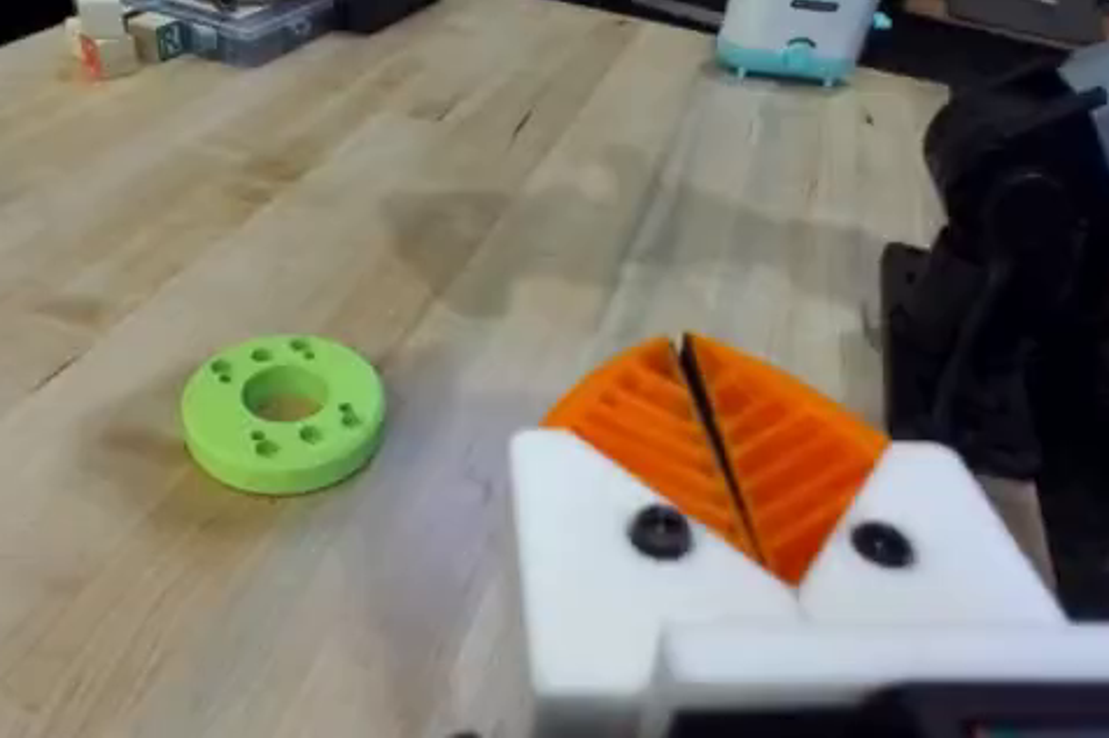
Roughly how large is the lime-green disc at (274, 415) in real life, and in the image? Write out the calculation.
Actual size ≈ 8.4 cm
Edges: (182, 415), (383, 415)
Size in pixels = 383 - 182 = 201 px
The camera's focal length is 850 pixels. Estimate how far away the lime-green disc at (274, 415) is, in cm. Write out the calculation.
Distance from the camera = focal length * actual size / size in pixels = 850 * 8.4 / 201 = 35.5 cm
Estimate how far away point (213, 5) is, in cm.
71.0
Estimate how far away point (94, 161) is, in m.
0.56
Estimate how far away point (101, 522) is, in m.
0.33
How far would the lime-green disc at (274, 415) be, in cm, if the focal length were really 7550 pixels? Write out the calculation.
Distance from the camera = focal length * actual size / size in pixels = 7550 * 8.4 / 201 = 315.5 cm
